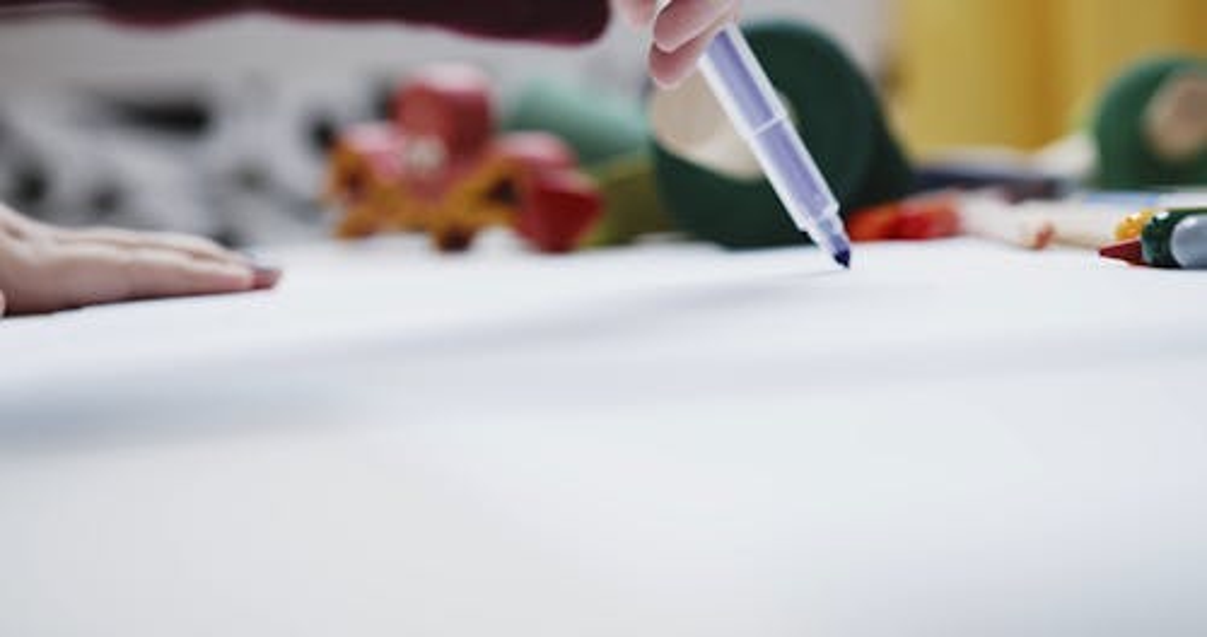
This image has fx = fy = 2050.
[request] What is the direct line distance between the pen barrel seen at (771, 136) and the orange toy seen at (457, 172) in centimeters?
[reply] 33.6
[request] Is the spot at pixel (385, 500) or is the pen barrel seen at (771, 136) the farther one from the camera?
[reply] pen barrel seen at (771, 136)
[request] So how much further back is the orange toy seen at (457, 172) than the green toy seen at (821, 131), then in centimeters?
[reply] 15.0
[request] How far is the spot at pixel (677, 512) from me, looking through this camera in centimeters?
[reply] 42.4
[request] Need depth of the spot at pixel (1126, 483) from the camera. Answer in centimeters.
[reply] 43.2
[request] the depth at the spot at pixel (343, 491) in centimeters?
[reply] 42.9
